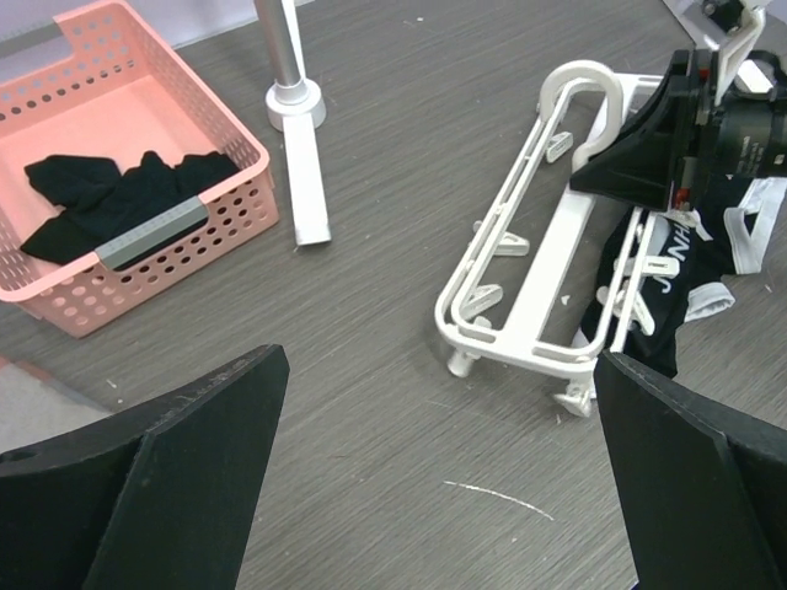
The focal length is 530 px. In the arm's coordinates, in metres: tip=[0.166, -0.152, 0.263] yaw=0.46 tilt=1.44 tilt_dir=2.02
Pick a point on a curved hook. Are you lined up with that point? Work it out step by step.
Curved hook: at (582, 68)
Where the gripper would land, going straight down: (426, 522)
Gap right in the picture ≈ 0.138 m
Gap up in the picture ≈ 0.382 m
Picture right, in the arm's axes = (cos(yaw), sin(yaw)) = (cos(0.46), sin(0.46)) = (0.896, 0.444)
Picture up, in the arm's axes = (-sin(yaw), cos(yaw)) = (-0.444, 0.896)
Move = gap right * picture right + gap up * picture up = 0.138 * (0.896, 0.444) + 0.382 * (-0.444, 0.896) = (-0.046, 0.404) m
New position = tip + move = (0.166, -0.152) + (-0.046, 0.404) = (0.120, 0.252) m
Length of the move = sqrt((-0.046)^2 + 0.404^2) = 0.407 m
Lined up (within 0.02 m)? 0.407 >= 0.02, so no
